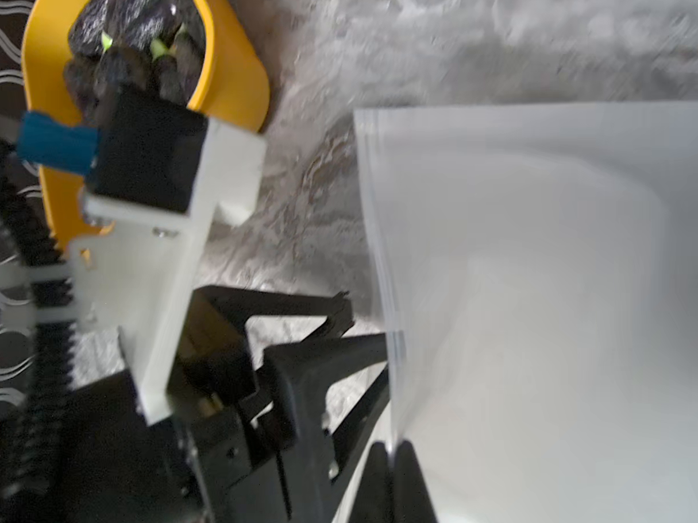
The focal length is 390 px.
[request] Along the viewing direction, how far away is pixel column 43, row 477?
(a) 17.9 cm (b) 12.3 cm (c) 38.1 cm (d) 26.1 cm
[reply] b
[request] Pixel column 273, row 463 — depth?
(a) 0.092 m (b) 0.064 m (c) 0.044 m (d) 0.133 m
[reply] d
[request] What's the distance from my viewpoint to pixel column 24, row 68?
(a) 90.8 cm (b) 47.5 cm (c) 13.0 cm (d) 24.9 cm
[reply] b
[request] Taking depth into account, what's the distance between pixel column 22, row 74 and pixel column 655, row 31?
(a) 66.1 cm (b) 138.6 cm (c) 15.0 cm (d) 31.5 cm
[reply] a
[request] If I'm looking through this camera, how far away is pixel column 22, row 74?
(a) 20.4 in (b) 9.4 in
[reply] a
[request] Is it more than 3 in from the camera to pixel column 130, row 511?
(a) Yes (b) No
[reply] a
